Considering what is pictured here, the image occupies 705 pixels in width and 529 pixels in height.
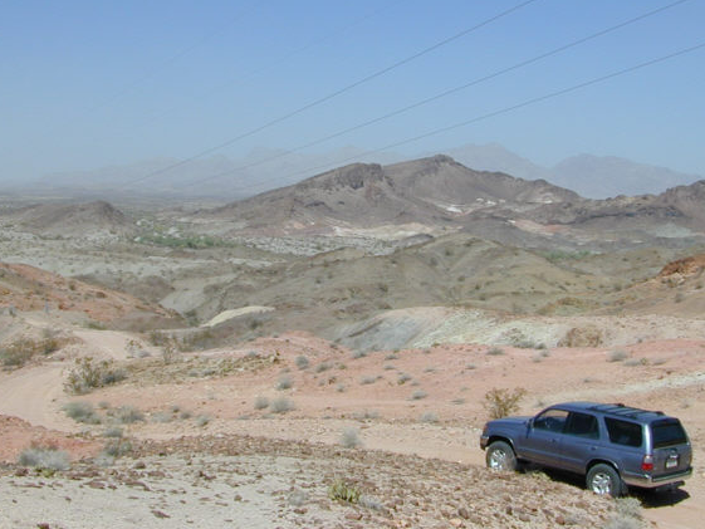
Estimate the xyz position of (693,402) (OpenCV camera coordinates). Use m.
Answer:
(9.39, 3.82, 23.94)

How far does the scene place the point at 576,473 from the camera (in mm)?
15308

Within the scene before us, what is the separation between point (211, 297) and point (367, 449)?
54.7 meters

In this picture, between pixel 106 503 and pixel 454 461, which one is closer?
pixel 106 503

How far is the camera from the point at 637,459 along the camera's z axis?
14.3 meters

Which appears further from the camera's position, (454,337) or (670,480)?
(454,337)

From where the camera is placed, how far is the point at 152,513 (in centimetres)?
1117

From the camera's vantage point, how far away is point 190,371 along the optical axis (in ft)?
111

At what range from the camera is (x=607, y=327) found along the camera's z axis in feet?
126

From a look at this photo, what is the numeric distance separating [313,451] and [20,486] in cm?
736

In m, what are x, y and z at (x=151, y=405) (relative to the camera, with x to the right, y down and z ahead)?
(-6.43, 4.51, 28.68)

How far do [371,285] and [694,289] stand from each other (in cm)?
2324

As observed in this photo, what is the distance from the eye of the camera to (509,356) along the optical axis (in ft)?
105

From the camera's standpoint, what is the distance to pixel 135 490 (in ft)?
41.3

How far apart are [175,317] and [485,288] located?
23444mm

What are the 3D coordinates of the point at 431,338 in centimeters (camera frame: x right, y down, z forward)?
(391, 365, 4331)

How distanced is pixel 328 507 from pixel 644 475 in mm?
5537

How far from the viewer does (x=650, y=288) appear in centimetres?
5576

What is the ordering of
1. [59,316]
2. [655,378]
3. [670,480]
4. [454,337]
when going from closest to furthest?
1. [670,480]
2. [655,378]
3. [454,337]
4. [59,316]

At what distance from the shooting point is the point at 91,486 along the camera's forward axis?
41.0 ft

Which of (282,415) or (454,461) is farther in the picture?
(282,415)

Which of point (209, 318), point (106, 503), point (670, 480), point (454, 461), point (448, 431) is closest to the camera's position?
point (106, 503)

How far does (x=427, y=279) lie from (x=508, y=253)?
37.7ft
